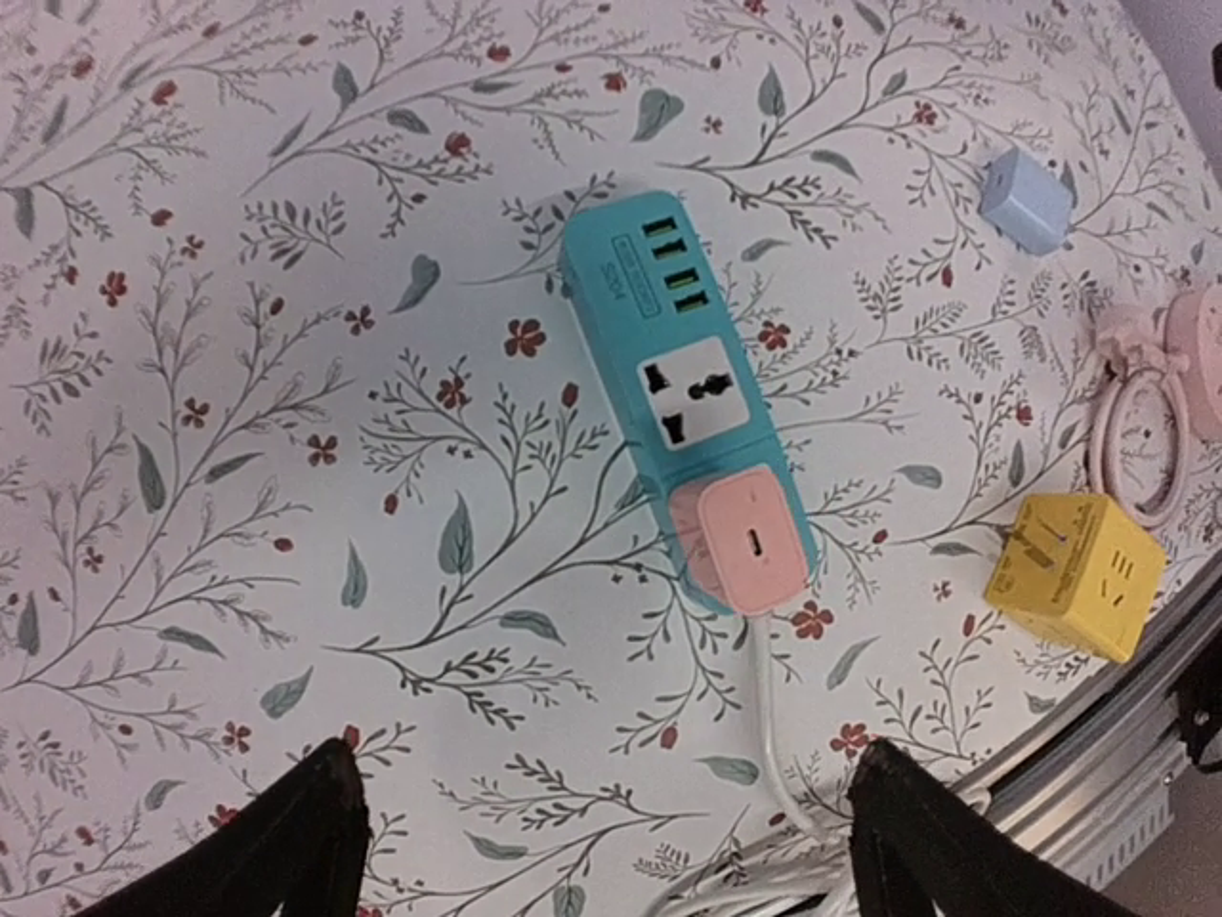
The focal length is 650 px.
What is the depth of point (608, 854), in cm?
24.7
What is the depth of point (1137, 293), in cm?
30.0
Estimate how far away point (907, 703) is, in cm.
26.7
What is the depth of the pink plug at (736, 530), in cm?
19.8
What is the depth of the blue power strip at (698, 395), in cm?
23.8
